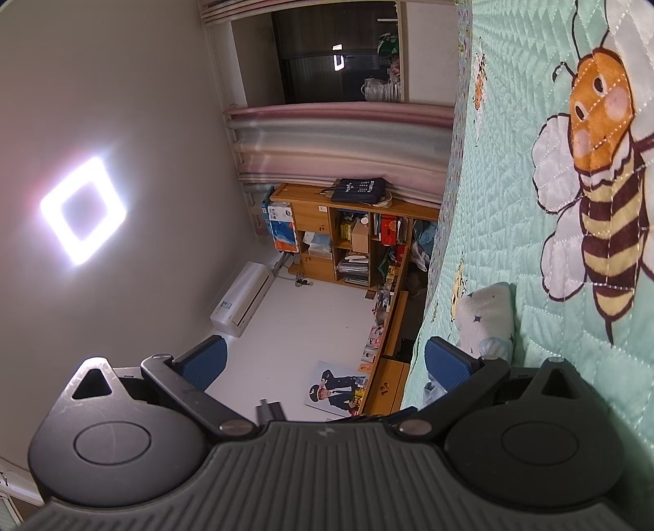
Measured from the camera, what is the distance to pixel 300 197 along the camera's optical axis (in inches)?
106.64

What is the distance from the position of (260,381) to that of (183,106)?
96.74 inches

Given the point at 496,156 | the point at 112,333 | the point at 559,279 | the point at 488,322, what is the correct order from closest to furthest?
the point at 559,279, the point at 488,322, the point at 496,156, the point at 112,333

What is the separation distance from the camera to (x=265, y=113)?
8.177 ft

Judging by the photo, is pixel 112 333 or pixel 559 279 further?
pixel 112 333

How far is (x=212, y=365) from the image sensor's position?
0.107 metres

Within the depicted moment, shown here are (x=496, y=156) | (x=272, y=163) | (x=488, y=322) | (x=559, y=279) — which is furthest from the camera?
(x=272, y=163)

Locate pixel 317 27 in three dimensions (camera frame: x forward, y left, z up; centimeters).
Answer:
(244.9, 8.6, 248.2)

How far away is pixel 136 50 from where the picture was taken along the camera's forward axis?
57.75 inches

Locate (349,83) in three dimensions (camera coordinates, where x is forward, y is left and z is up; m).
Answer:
(2.775, -0.247, 1.917)

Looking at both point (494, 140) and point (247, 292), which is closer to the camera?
point (494, 140)

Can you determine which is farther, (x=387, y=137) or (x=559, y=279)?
(x=387, y=137)

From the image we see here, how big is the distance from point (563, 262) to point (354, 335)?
272.5cm

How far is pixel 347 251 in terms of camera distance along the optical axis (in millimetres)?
2990

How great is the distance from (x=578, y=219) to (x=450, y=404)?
9.2cm

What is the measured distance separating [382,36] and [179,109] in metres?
1.968

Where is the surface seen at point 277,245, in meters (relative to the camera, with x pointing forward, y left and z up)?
(3.151, 0.503, 0.215)

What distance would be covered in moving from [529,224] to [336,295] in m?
2.994

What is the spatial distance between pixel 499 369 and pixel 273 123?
9.363 ft

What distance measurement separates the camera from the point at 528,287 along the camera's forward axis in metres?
0.142

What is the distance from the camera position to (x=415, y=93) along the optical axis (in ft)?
6.640

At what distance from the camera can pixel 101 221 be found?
1.528 metres

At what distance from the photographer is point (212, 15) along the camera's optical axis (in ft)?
6.157
